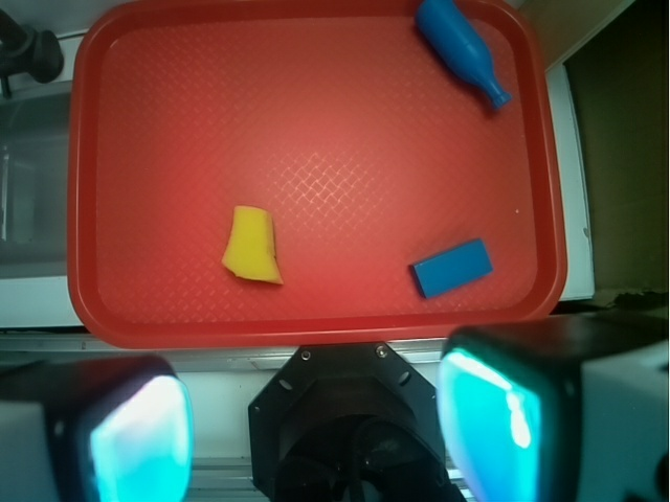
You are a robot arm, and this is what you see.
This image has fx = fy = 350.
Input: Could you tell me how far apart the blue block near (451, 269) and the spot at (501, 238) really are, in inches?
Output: 2.3
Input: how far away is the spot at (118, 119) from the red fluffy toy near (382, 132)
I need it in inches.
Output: not visible
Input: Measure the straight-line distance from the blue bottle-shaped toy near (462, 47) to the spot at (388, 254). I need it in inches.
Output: 7.6
